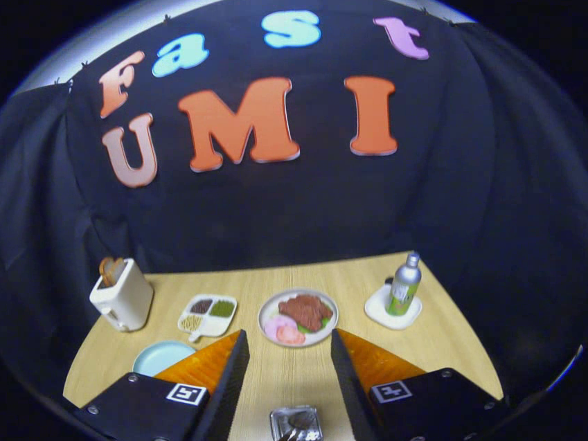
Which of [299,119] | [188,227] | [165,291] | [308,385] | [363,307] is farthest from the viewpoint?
[188,227]

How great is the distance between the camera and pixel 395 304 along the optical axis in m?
0.460

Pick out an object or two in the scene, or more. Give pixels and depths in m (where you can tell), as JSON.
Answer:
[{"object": "toaster", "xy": [121, 295], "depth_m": 0.450}, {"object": "food plate", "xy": [298, 318], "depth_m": 0.500}, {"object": "bottle", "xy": [404, 284], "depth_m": 0.429}, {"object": "divided tray", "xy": [208, 316], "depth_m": 0.544}, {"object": "blue dish", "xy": [161, 358], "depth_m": 0.387}, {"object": "small shiny metal plate", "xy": [313, 435]}]

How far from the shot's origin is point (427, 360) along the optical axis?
0.333 meters

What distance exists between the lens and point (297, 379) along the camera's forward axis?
1.154 feet

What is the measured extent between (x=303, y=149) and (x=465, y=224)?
0.708 meters

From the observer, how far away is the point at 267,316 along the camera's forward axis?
0.539m

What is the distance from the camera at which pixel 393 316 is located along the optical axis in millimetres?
478

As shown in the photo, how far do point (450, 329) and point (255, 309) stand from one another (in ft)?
1.740

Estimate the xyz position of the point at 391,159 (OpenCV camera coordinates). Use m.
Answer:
(0.303, -0.224, 0.643)

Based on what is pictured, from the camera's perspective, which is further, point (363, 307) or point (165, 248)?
point (165, 248)

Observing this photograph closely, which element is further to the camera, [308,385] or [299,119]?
[299,119]

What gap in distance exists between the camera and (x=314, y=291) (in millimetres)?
587

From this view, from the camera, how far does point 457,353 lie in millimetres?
321

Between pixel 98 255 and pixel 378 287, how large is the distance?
4.065ft

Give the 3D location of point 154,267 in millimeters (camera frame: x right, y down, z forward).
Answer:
(-700, 255, 964)

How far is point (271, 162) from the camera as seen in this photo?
67.5 cm

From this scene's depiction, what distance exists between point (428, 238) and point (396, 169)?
1.146 feet
